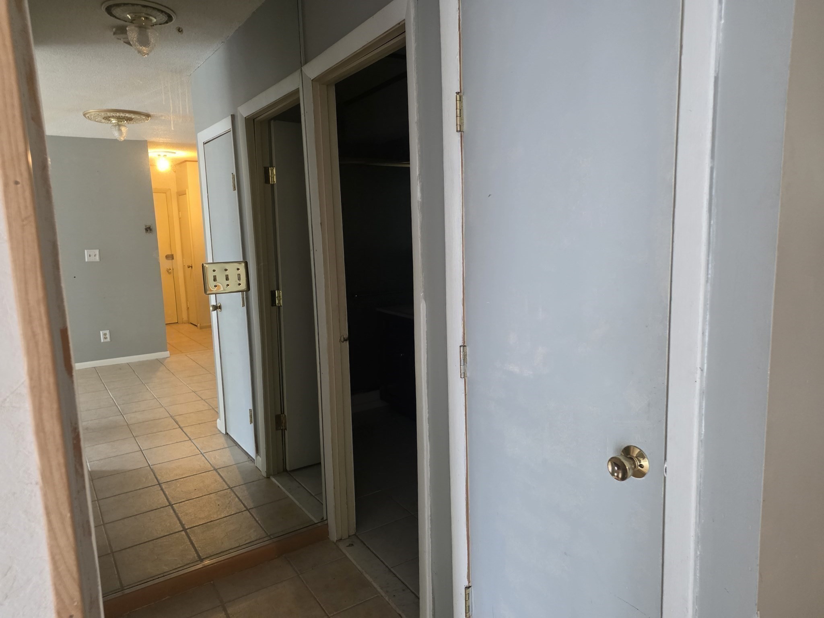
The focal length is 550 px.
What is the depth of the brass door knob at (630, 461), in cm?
112.1
